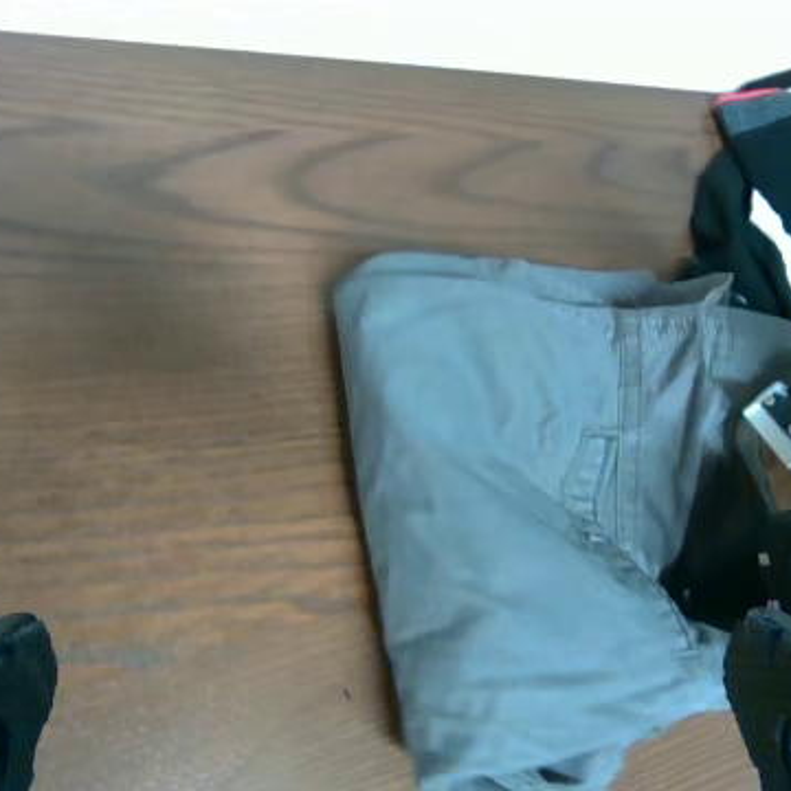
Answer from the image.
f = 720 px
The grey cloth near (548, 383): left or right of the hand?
Right.

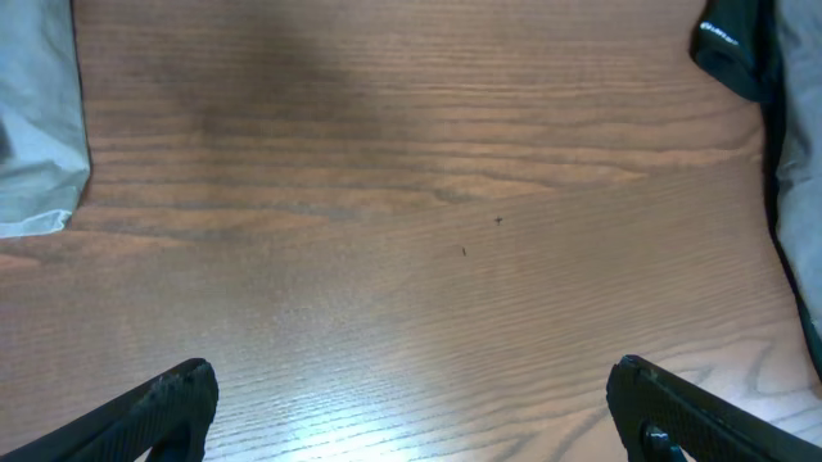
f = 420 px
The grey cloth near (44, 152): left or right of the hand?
Left.

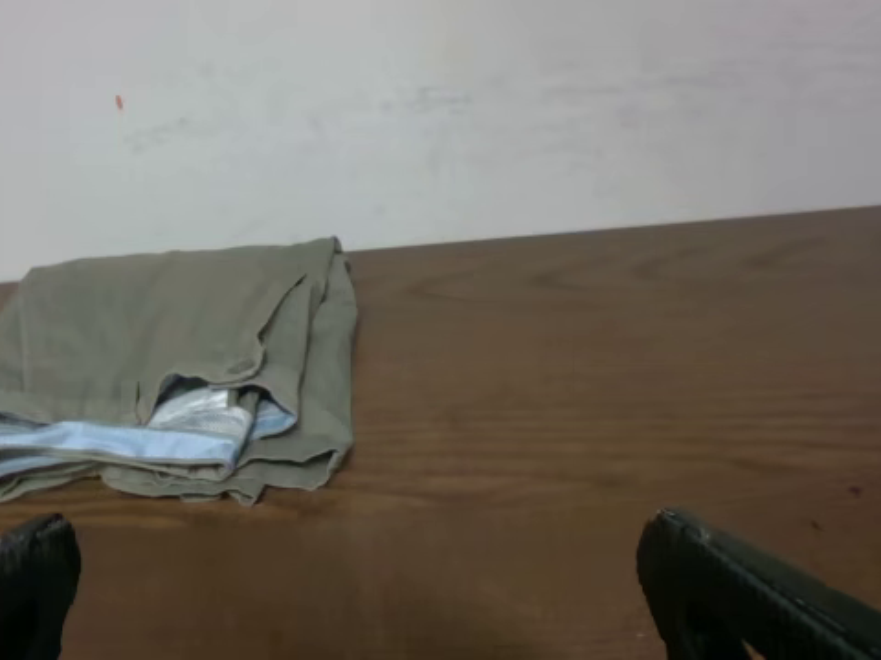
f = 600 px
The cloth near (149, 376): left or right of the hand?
Left.

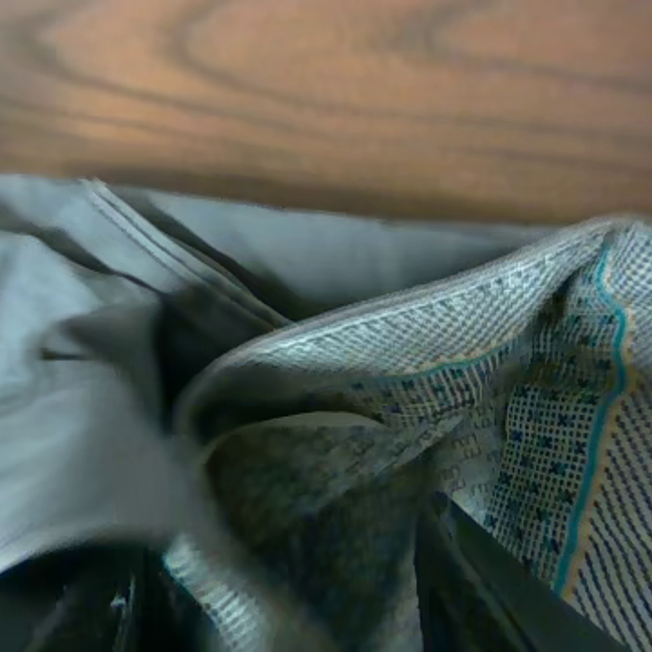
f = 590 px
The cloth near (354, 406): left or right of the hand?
Right.

